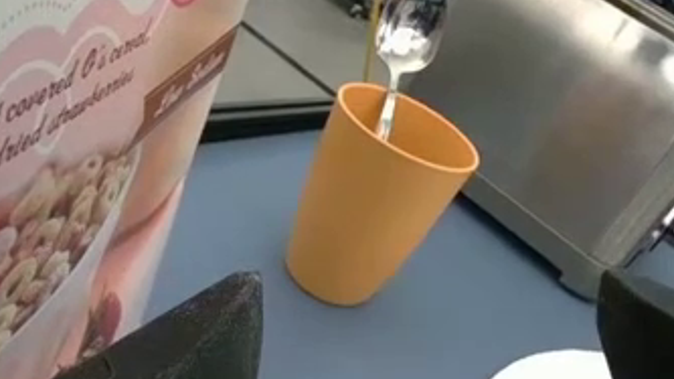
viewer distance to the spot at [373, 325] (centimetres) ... 36.5
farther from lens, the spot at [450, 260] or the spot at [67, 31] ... spot at [450, 260]
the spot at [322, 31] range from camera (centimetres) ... 383.0
